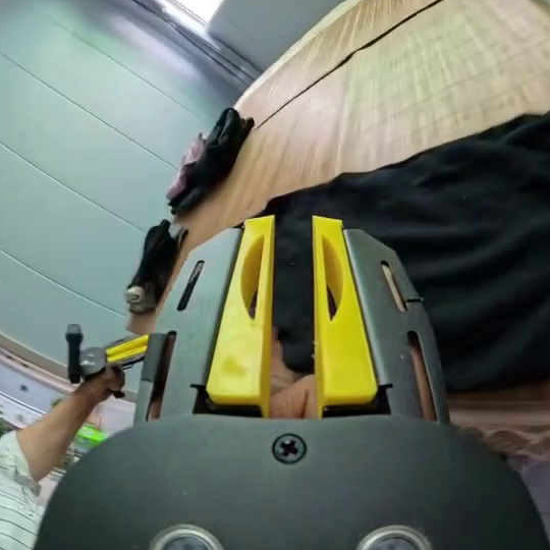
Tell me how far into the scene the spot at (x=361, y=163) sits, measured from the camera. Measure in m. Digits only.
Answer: 0.419
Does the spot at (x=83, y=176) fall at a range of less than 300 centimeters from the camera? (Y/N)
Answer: Y.
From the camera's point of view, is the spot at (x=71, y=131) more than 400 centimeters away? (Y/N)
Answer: N.
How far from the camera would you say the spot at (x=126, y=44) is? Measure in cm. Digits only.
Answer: 188.4
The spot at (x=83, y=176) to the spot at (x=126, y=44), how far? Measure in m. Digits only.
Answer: 1.398
